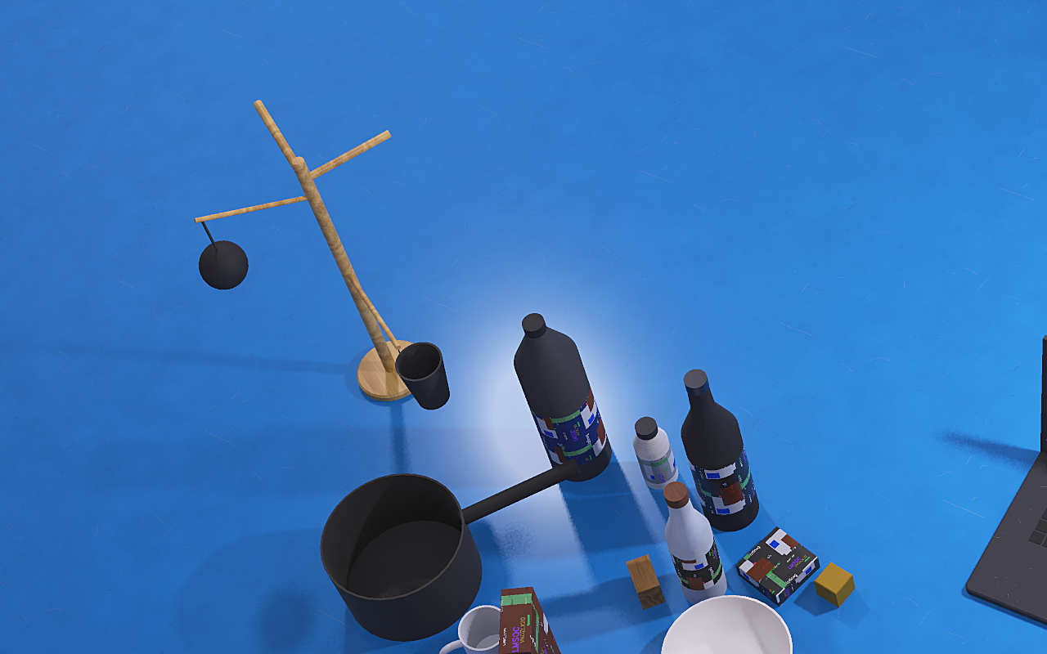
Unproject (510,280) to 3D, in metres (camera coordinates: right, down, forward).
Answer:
(-0.020, -0.070, 3.374)

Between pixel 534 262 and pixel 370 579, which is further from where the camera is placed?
pixel 534 262

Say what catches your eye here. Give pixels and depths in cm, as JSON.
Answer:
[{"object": "ball", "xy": [223, 265], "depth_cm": 297.8}, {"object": "box", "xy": [778, 566], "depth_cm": 293.3}]

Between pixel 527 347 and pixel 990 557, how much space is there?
0.659 m

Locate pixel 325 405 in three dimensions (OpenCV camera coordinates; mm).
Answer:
(-294, 116, 3307)

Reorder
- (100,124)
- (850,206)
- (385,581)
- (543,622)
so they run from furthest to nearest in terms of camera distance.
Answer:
(100,124) > (850,206) > (385,581) > (543,622)

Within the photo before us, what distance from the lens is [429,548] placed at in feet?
10.182

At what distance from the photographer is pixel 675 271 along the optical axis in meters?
3.314

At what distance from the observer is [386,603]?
115.79 inches

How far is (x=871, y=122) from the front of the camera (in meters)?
3.406

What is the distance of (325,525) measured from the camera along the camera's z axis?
302.9 cm

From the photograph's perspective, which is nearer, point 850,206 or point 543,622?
point 543,622

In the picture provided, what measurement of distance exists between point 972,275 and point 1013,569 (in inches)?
19.58

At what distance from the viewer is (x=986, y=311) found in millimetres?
3142

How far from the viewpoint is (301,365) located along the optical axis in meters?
3.364

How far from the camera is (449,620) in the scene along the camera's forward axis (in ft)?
9.882

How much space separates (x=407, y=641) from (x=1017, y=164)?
1.139 meters

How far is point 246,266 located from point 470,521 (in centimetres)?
45.6
